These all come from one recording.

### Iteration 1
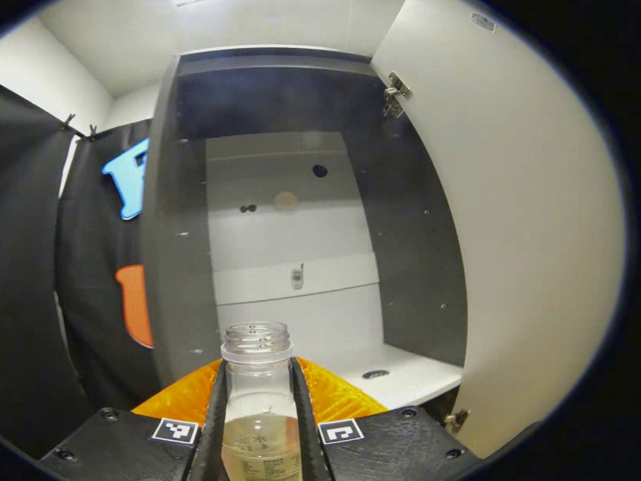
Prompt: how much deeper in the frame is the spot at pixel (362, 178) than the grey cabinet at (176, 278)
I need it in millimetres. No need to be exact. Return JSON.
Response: {"value_mm": 314}

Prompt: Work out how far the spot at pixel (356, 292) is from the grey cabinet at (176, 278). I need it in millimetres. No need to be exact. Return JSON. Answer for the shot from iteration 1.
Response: {"value_mm": 381}


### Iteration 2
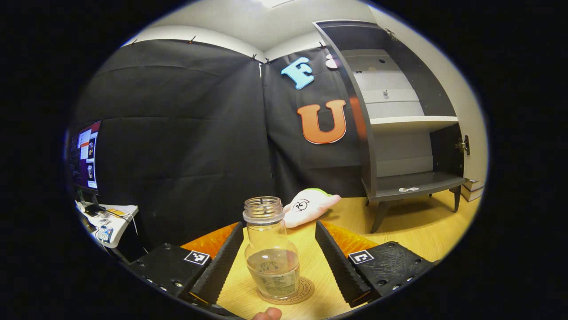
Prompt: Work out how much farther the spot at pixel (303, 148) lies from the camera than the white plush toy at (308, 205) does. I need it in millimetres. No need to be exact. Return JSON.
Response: {"value_mm": 418}


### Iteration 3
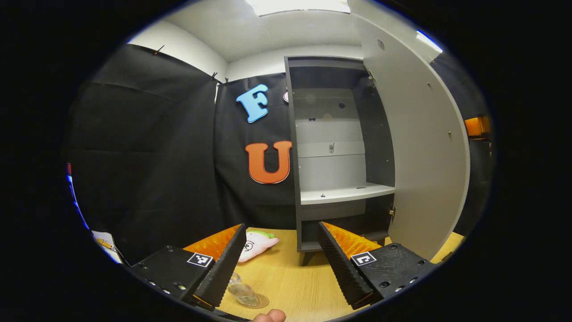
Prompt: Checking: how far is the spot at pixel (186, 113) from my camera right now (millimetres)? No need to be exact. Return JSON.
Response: {"value_mm": 732}

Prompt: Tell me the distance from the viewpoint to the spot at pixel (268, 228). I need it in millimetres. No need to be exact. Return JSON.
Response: {"value_mm": 891}

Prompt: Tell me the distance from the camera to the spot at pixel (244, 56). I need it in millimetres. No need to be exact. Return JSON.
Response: {"value_mm": 1444}


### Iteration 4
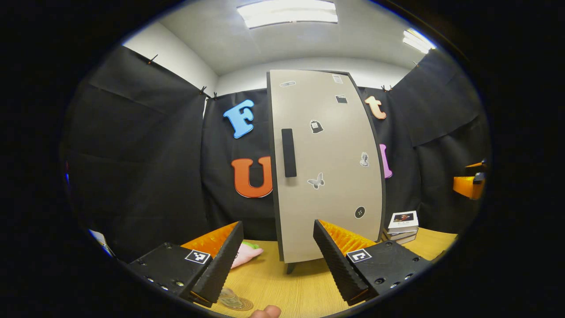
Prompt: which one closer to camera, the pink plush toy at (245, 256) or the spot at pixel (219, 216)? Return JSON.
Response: {"value": "pink plush toy at (245, 256)"}

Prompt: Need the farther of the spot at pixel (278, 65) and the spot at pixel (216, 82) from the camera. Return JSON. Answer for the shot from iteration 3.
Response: {"value": "spot at pixel (278, 65)"}

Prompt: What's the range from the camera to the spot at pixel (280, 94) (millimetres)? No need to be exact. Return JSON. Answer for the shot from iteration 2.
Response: {"value_mm": 941}

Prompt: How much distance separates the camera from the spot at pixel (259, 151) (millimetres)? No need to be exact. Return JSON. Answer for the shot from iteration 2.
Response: {"value_mm": 910}

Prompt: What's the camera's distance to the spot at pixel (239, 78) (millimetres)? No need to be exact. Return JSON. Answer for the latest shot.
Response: {"value_mm": 1568}

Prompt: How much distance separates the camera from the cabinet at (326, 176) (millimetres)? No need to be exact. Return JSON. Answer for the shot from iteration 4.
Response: {"value_mm": 385}

